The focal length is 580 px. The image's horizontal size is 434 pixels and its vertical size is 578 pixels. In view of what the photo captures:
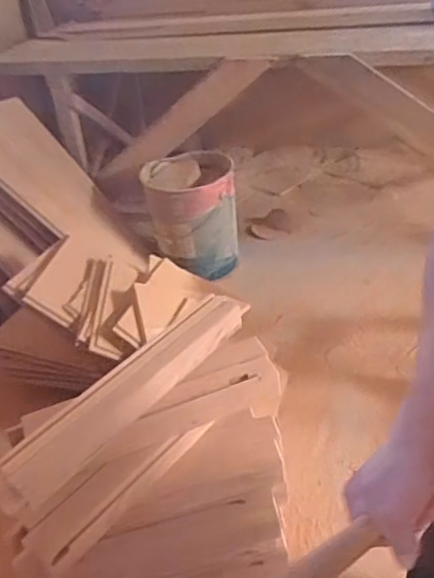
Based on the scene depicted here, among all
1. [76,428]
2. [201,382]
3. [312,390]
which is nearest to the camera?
[76,428]

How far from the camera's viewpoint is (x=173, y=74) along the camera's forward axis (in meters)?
1.799

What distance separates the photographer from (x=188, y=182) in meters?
1.906

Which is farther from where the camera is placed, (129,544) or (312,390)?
(312,390)

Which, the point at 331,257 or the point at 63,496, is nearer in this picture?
the point at 63,496

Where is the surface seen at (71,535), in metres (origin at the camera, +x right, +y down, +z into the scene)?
(-0.214, 0.369, 0.854)

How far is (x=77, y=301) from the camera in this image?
55.93 inches

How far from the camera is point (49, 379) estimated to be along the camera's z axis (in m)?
1.508

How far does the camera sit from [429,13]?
1657mm

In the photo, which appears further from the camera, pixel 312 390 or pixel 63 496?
pixel 312 390

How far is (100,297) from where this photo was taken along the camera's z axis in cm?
145.2

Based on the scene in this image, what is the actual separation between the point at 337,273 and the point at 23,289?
1.007m

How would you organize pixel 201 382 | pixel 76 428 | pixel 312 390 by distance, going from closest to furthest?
pixel 76 428, pixel 201 382, pixel 312 390

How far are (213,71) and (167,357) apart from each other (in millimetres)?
1004

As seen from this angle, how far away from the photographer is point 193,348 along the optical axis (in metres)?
1.031

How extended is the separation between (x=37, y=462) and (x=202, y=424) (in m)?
0.277

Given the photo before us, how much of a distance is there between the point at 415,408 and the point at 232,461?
577 millimetres

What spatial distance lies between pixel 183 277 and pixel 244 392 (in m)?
0.603

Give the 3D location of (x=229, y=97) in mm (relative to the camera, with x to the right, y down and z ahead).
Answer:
(44, -557, 1728)

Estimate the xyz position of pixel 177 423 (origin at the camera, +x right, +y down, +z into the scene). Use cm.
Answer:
(-6.3, 22.6, 95.3)

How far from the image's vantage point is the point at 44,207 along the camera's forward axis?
1.713 meters

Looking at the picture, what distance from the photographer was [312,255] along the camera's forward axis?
2026mm

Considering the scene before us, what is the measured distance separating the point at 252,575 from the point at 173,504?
252 mm
